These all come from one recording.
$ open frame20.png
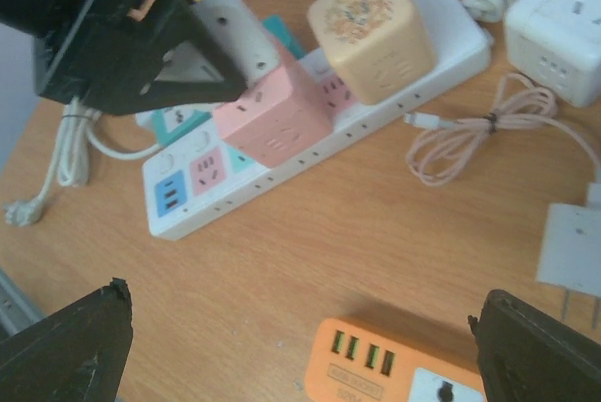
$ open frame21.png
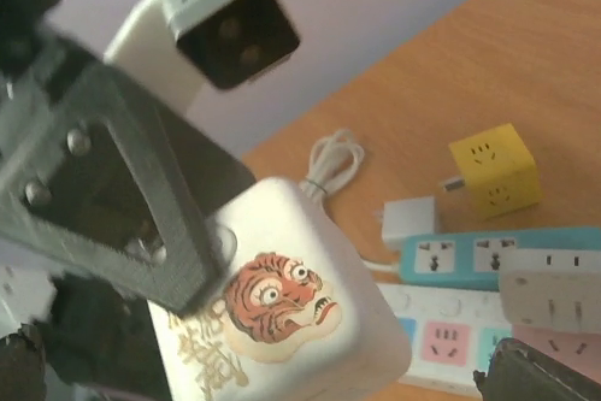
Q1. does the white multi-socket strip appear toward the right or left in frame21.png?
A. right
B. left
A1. A

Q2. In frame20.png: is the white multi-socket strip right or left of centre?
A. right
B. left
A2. B

